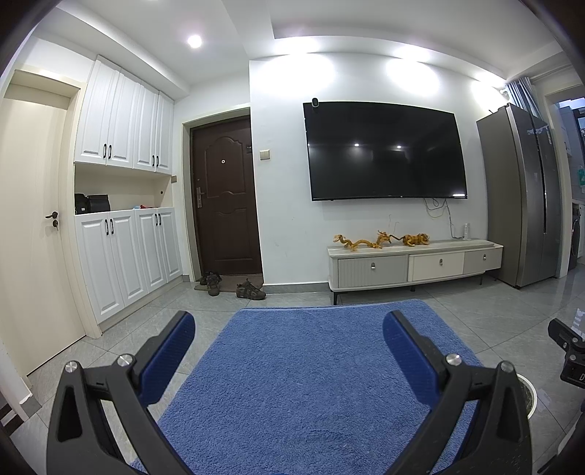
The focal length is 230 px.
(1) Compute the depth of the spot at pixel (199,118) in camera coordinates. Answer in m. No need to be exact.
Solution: 2.3
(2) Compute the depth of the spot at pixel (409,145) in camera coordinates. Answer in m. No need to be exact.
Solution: 1.6
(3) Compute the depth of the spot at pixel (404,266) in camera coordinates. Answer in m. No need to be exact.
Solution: 1.6
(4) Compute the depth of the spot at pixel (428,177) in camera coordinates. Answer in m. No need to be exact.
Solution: 1.7
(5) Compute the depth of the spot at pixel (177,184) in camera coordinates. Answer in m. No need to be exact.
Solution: 2.5
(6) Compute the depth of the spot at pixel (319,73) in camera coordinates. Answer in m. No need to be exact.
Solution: 1.7
